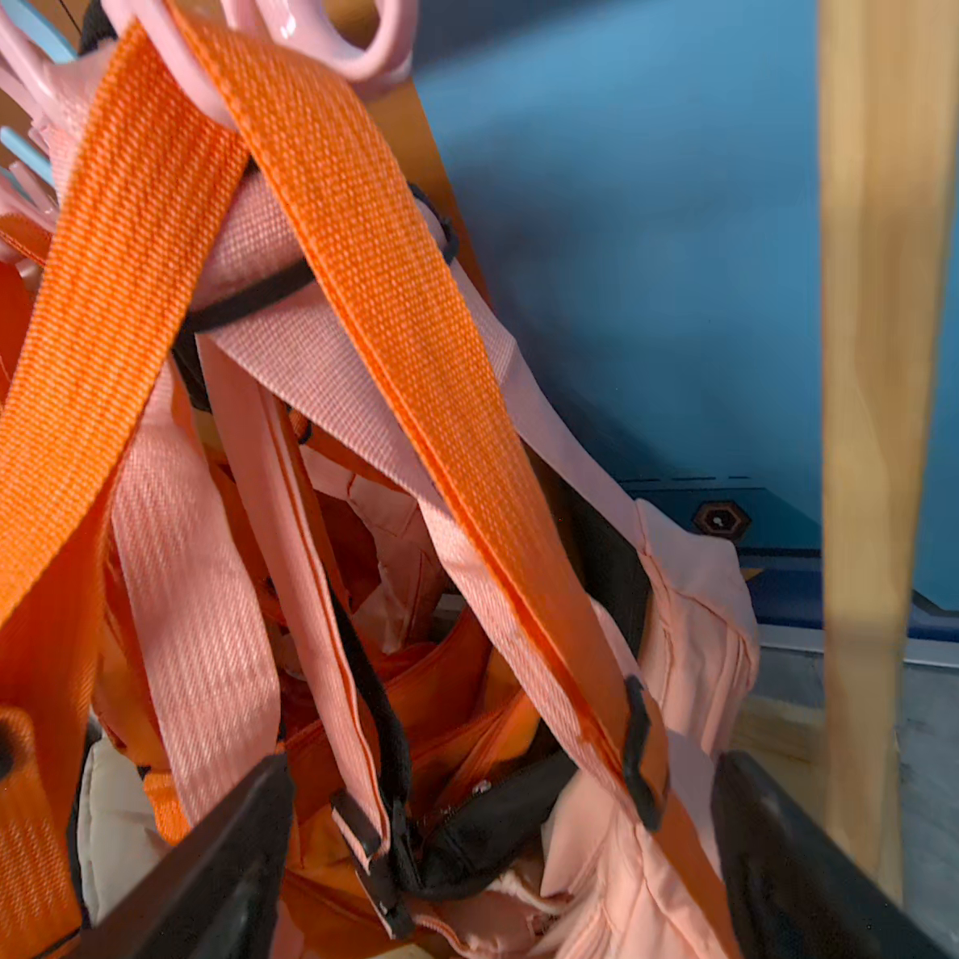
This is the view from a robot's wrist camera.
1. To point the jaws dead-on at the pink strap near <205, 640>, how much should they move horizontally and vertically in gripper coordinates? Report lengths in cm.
To center the pink strap near <205, 640> on the tool axis, the gripper moves 10.3 cm left and 4.3 cm down.
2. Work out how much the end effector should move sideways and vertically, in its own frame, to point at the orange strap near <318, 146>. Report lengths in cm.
The gripper should go 3.8 cm left and 9.4 cm up.
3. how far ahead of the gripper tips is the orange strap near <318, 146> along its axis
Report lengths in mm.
About 61 mm, forward only.
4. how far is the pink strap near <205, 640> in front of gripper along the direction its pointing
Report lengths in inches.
Around 3.1 in to go.
